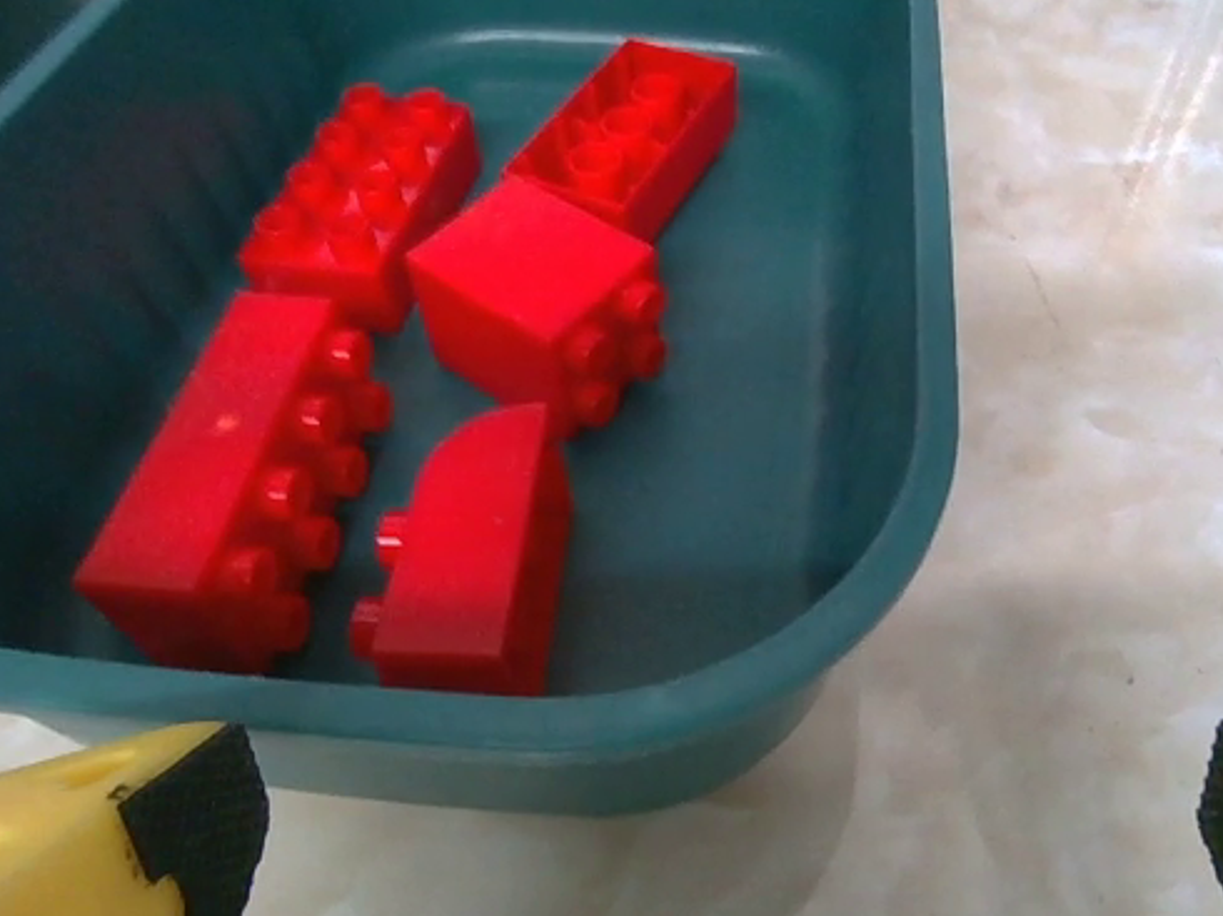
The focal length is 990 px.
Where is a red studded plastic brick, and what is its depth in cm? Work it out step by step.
Position in the image: (215, 530)
Opposite edges: (158, 433), (340, 537)
Apparent size = √((340 − 158)² + (537 − 433)²) = 210 px
Physical size ≈ 3.5 cm
Distance = focal length × physical size ÷ apparent size = 990 × 3.5 ÷ 210 = 16.5 cm
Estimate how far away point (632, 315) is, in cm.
19.1
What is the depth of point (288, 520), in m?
0.166
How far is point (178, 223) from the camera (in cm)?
20.9
